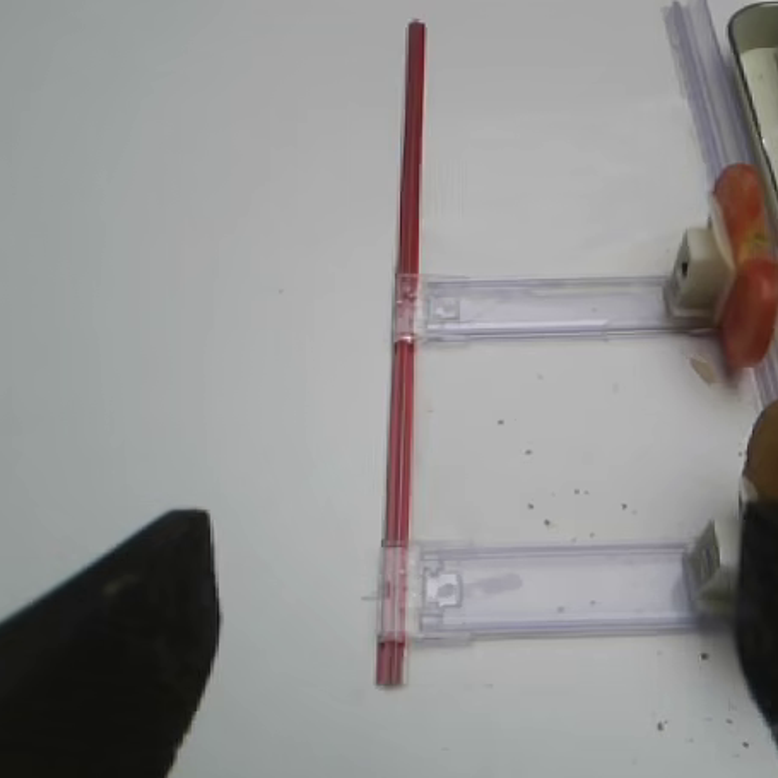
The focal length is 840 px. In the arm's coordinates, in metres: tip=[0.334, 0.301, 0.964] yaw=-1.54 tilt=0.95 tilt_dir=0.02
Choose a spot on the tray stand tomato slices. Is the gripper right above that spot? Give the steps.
Tray stand tomato slices: at (744, 264)
Spot straight below the gripper: (462, 773)
Gap right in the picture: about 0.119 m
Gap up in the picture: about 0.186 m
Picture right, in the arm's axes = (cos(yaw), sin(yaw)) = (cos(-1.54), sin(-1.54)) = (0.031, -1.000)
Picture up, in the arm's axes = (-sin(yaw), cos(yaw)) = (1.000, 0.031)
Move = gap right * picture right + gap up * picture up = 0.119 * (0.031, -1.000) + 0.186 * (1.000, 0.031) = (0.190, -0.113) m
New position = tip + move = (0.334, 0.301) + (0.190, -0.113) = (0.524, 0.188) m
Distance to move = sqrt(0.190^2 + (-0.113)^2) = 0.221 m
Lined up (within 0.02 m)? 0.221 >= 0.02, so no
